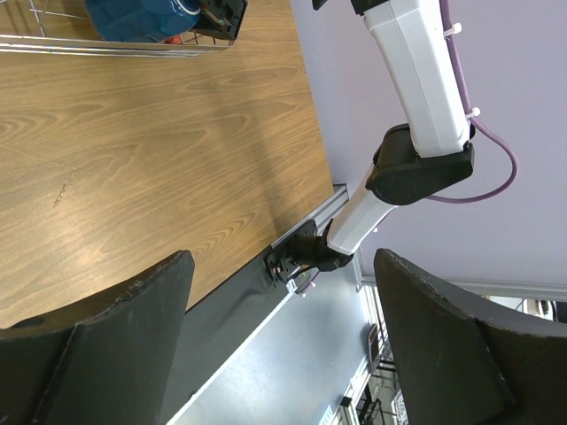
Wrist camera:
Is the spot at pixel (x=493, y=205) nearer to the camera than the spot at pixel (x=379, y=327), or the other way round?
spot at pixel (x=493, y=205)

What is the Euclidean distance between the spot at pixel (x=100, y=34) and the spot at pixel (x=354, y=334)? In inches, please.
36.2

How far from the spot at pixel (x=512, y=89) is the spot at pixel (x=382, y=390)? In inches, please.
112.4

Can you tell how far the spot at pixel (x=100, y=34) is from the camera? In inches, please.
15.9

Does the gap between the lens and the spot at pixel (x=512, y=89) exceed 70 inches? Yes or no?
No.

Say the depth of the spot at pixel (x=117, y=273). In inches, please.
17.4

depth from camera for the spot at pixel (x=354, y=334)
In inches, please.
39.5

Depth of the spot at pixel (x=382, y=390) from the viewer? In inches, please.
115.2

